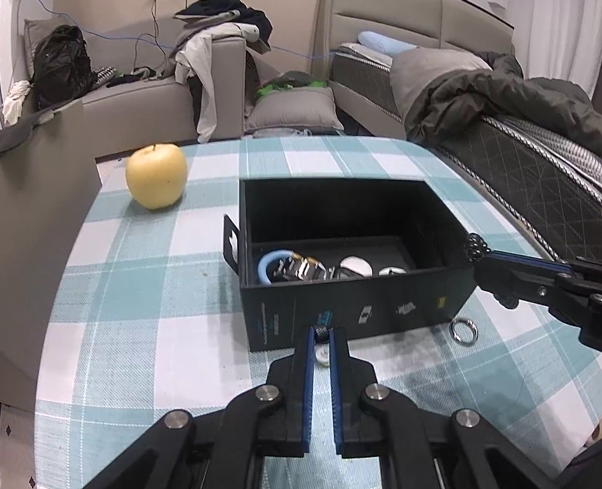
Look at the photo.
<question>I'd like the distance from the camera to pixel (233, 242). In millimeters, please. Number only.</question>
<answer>211</answer>
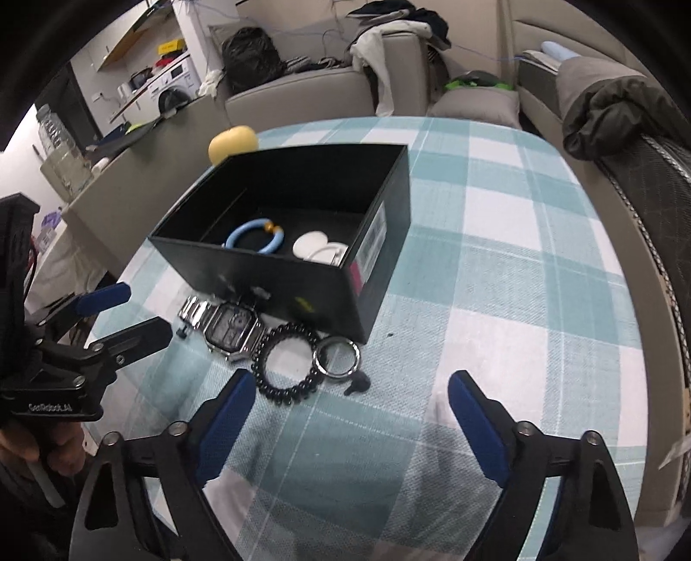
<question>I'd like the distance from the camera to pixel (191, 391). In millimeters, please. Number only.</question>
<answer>161</answer>
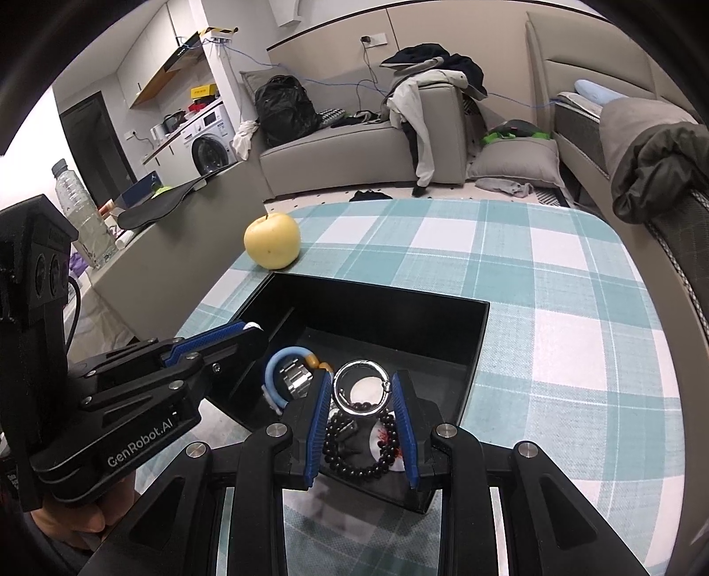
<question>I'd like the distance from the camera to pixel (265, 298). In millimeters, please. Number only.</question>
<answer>216</answer>
